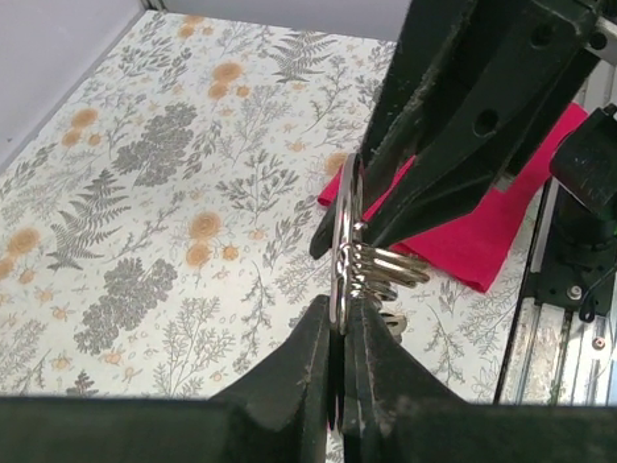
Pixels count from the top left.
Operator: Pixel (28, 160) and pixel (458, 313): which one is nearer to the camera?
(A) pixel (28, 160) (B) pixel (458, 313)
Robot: B
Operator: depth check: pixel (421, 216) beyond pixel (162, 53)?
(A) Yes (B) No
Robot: B
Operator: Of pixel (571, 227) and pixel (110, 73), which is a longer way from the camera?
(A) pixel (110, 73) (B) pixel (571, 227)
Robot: A
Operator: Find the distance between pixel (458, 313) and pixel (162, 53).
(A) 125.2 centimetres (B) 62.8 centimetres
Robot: B
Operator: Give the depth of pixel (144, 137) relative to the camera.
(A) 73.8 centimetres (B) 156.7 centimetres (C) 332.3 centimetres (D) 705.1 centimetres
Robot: A
